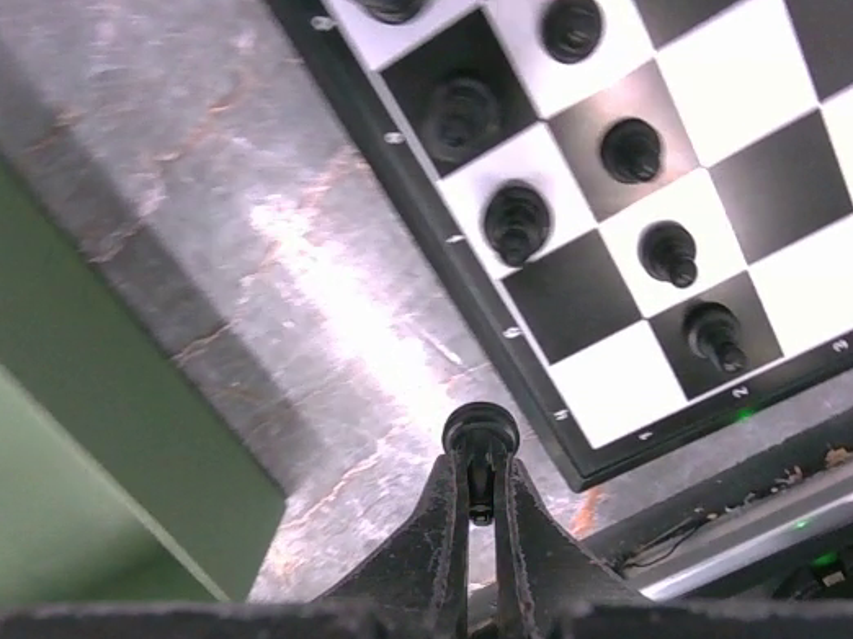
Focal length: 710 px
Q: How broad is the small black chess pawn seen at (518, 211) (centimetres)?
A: Approx. 1.9 centimetres
